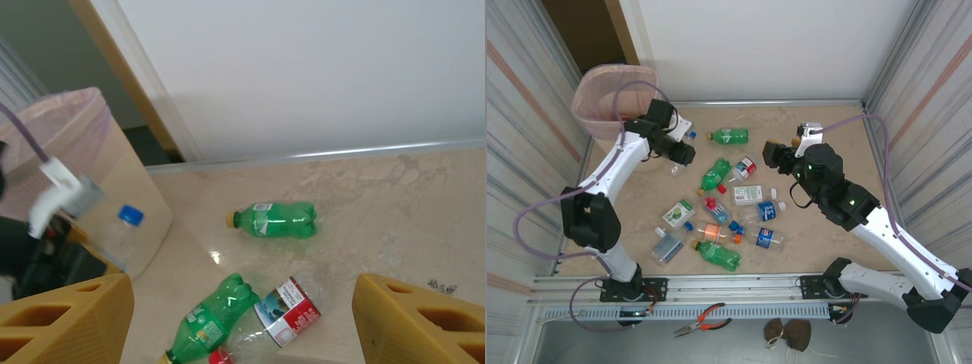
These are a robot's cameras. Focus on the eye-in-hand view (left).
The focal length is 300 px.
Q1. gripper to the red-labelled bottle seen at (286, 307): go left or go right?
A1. Right

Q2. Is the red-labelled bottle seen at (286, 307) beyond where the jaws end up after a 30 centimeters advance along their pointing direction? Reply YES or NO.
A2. NO

